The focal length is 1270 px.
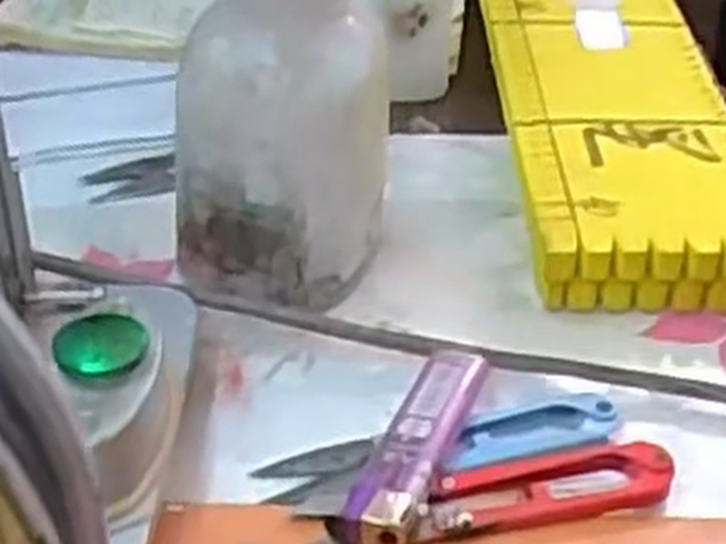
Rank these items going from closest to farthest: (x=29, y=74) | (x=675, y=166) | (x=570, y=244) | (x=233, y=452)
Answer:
(x=233, y=452)
(x=570, y=244)
(x=675, y=166)
(x=29, y=74)

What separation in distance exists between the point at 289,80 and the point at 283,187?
35mm

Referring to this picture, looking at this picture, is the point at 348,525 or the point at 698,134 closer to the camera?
the point at 348,525

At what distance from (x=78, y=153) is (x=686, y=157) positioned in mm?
223

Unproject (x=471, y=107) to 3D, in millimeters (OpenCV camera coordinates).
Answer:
(44, -66, 517)

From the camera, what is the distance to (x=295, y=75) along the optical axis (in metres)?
0.361

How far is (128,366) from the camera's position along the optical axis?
0.995ft

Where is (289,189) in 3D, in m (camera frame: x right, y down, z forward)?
(-0.022, -0.025, 0.381)

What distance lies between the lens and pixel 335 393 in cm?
38.0

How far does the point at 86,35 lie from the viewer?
551 mm

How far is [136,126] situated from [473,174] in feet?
0.432

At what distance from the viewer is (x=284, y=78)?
0.361 m

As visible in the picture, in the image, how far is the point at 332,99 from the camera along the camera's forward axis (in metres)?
0.375

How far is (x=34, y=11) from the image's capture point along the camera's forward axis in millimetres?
564

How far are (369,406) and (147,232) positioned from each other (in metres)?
0.118

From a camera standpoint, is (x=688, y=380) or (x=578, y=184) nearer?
(x=688, y=380)

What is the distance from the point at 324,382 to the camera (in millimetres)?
383

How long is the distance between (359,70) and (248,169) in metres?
0.044

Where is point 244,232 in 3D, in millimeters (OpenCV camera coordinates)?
(-36, -12, 393)

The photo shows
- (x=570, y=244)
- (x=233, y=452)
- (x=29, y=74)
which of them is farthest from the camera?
(x=29, y=74)

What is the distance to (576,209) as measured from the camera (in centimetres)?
41.8

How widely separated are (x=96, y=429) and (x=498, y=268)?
0.177 metres

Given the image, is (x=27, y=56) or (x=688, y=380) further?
(x=27, y=56)
